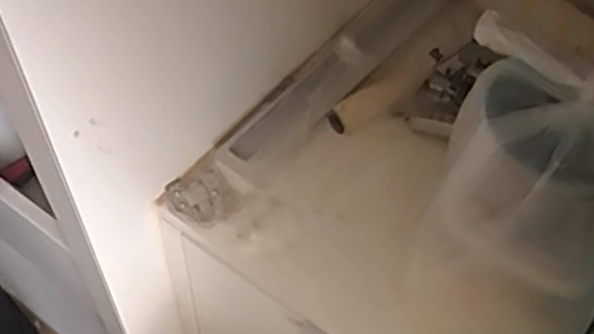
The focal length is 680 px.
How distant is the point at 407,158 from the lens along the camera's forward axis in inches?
26.78

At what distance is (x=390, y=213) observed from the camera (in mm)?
632

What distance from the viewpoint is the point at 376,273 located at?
23.27 inches

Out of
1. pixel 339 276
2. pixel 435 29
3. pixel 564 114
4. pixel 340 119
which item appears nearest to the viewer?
pixel 564 114

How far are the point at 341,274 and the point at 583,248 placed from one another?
0.732 feet

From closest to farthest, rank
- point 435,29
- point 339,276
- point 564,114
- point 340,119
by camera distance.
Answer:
point 564,114 < point 339,276 < point 340,119 < point 435,29

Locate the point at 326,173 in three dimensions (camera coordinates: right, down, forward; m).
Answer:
(0.029, 0.007, 0.659)

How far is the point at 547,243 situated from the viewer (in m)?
0.44

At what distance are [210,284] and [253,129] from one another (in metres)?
0.16

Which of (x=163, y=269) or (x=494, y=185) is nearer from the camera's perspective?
(x=494, y=185)

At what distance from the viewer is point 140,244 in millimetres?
646

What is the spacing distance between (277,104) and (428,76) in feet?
0.53

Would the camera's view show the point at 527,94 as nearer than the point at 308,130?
Yes

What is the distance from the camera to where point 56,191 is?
52.9 cm

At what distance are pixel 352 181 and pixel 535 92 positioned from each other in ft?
0.77

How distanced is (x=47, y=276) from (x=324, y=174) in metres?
0.48

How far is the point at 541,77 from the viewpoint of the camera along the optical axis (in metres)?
0.46

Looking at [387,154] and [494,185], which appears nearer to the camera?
[494,185]

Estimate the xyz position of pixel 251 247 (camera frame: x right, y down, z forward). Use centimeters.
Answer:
(-4.1, 7.3, 60.6)

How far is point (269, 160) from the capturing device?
65.3 centimetres

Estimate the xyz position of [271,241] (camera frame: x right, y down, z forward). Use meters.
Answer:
(-0.022, 0.067, 0.609)

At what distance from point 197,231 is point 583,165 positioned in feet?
1.12

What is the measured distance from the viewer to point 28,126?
0.47m
